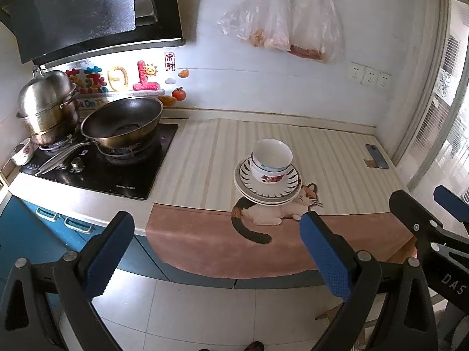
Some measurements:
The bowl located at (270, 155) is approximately 10 centimeters in width.
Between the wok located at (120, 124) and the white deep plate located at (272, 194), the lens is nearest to the white deep plate.
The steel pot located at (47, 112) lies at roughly 53 centimeters from the camera.
